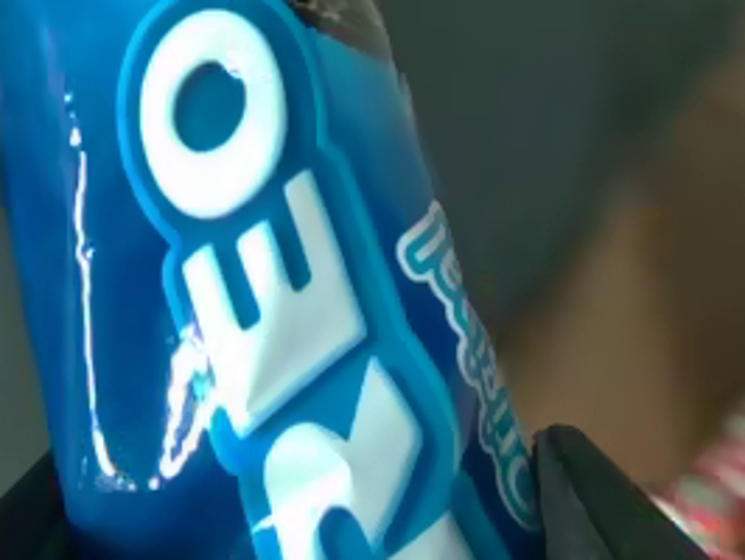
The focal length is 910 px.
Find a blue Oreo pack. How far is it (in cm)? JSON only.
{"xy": [289, 435], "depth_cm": 7.4}
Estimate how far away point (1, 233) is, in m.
0.31
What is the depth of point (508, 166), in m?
0.32
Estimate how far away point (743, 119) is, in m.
0.33
